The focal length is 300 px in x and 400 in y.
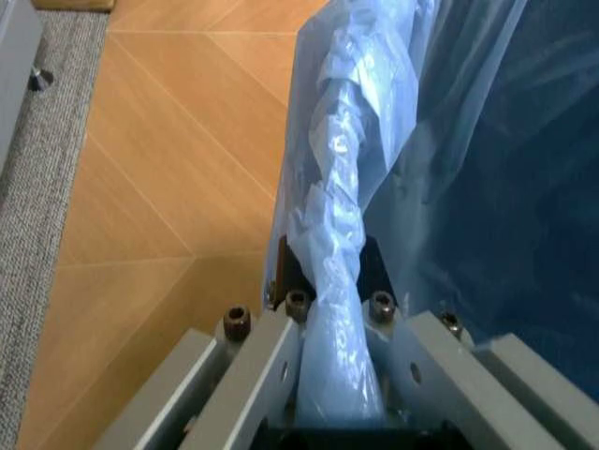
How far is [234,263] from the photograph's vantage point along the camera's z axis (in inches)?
18.42

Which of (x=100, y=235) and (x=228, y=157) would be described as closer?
(x=100, y=235)

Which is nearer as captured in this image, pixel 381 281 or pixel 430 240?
pixel 381 281

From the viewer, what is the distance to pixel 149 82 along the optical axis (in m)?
0.579

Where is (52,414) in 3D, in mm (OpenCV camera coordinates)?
(-308, 176, 377)

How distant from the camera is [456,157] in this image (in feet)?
0.626

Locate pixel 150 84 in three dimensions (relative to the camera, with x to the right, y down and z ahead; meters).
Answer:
(-0.284, -0.204, 0.577)

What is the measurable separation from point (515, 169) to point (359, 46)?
0.138 metres

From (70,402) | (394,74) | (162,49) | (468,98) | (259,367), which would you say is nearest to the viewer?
(259,367)

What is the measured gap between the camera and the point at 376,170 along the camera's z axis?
111 millimetres

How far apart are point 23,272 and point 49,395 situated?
144 mm

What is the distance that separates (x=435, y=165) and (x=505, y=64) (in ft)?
0.178

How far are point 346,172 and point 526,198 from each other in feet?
0.501

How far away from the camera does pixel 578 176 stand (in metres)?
0.166

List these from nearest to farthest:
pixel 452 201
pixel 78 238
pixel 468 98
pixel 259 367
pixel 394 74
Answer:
pixel 259 367 < pixel 394 74 < pixel 468 98 < pixel 452 201 < pixel 78 238

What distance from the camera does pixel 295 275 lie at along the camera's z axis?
0.101 metres

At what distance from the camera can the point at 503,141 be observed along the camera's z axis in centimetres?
18.0

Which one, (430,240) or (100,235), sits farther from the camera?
(100,235)

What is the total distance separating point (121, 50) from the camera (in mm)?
602

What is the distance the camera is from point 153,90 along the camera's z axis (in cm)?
57.2

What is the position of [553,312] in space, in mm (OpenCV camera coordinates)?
(159, 40, 188)

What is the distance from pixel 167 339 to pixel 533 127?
0.434 meters
